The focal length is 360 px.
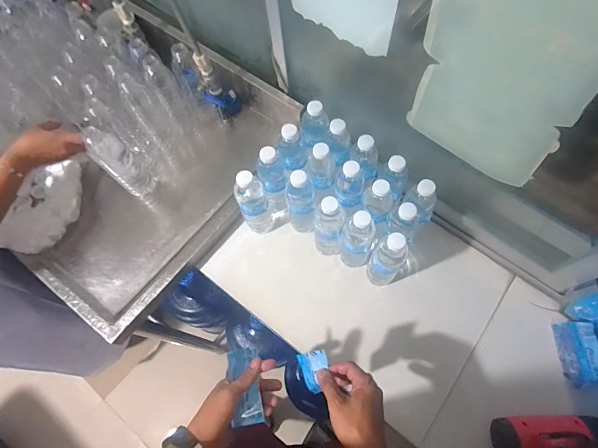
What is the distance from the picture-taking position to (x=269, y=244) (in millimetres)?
859

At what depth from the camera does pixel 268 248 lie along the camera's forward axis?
85.7 centimetres

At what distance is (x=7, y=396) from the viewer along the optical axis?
1587 millimetres

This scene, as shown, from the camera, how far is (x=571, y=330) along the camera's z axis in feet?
2.32

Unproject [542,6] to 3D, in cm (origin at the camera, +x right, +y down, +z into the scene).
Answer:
(28.0, -25.0, 39.1)

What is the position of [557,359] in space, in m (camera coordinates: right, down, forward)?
(0.544, 0.287, 0.710)

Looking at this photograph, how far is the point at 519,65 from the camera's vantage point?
449 mm

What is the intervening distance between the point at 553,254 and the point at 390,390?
0.49m

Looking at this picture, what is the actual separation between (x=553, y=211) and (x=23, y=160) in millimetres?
1179

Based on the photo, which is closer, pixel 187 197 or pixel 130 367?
pixel 187 197

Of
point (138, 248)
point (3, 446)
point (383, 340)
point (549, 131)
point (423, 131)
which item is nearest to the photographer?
point (549, 131)

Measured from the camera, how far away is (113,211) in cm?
88.8

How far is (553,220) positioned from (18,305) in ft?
4.38

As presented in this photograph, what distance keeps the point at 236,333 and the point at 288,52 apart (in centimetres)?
91.2

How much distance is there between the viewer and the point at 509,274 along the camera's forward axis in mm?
793

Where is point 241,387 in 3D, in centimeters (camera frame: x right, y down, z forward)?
(-8.4, 24.6, 54.6)

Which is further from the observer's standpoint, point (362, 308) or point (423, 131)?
point (362, 308)

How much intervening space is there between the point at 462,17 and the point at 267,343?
1081 mm

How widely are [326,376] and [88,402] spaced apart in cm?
147.5

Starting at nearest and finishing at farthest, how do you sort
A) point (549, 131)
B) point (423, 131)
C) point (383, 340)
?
point (549, 131), point (423, 131), point (383, 340)

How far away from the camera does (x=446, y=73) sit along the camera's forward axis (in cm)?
53.2

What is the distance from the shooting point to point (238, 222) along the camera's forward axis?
868 mm

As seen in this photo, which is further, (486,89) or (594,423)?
(594,423)
